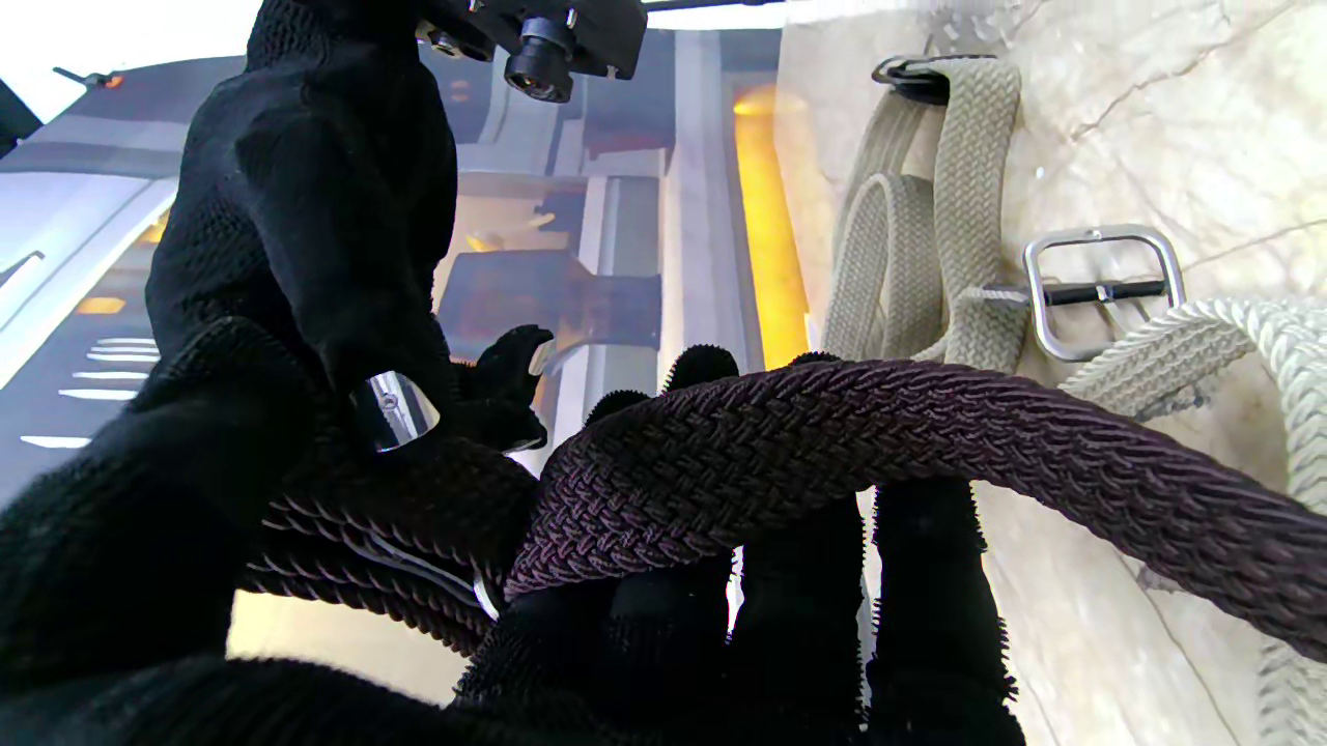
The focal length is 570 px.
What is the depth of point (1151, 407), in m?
0.187
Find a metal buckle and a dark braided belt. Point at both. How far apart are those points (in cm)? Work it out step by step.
Metal buckle: at (1048, 296), depth ≈ 18.4 cm
Dark braided belt: at (698, 469), depth ≈ 10.0 cm
Gap in the image plane ≈ 13.0 cm
Depth gap = 18.4 - 10.0 = 8.4 cm
Distance = sqrt(gap in the image plane^2 + depth gap^2) = sqrt(13.0^2 + 8.4^2) = 15.5 cm
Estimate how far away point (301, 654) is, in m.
0.427
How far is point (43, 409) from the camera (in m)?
0.538
